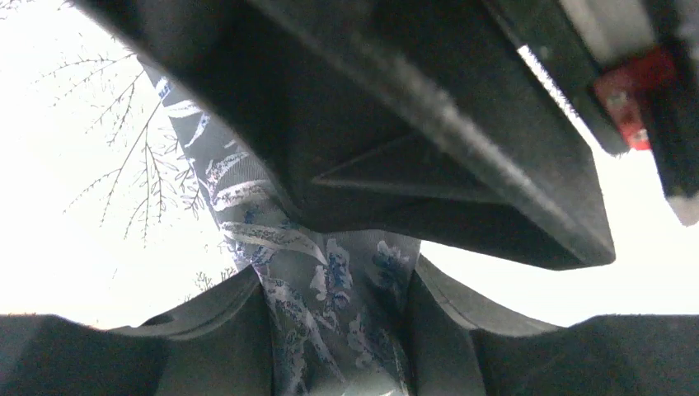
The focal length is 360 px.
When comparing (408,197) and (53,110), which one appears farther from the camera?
(53,110)

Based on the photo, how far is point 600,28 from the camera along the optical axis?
1.31 inches

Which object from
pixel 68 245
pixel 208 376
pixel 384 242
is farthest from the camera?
pixel 68 245

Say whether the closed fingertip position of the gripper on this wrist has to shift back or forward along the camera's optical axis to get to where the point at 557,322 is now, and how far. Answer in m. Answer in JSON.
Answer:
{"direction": "forward", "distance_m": 0.020}

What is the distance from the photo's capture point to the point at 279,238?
4.03 inches

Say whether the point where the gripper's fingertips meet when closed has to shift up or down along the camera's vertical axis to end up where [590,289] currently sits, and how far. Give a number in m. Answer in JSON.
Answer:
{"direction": "down", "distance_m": 0.022}

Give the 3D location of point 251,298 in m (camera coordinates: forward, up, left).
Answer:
(0.094, -0.026, 0.026)

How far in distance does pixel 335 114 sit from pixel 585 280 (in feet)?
0.526

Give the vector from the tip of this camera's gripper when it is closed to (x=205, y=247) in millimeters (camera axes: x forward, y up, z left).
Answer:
(4, -1, 61)

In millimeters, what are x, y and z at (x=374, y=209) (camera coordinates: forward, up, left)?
(88, -2, -6)

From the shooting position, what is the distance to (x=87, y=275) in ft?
0.512

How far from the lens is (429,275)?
10.4cm

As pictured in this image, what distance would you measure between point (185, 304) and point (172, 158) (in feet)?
0.261

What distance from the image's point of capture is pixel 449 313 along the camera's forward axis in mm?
80

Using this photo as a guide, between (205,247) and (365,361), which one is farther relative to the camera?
(205,247)

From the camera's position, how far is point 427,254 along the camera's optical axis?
15.7cm

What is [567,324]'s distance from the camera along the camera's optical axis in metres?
0.170

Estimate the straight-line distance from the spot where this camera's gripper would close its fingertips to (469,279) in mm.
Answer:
60

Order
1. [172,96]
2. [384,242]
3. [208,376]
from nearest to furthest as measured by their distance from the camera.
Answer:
[208,376]
[384,242]
[172,96]

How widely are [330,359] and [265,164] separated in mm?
69

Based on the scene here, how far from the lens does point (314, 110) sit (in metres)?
0.059

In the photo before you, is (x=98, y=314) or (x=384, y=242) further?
(x=98, y=314)

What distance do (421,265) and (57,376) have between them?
94mm

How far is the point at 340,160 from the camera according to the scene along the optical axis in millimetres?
71

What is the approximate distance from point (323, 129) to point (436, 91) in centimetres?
3.6

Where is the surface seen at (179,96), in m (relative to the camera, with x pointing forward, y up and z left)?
(0.128, 0.038, 0.063)
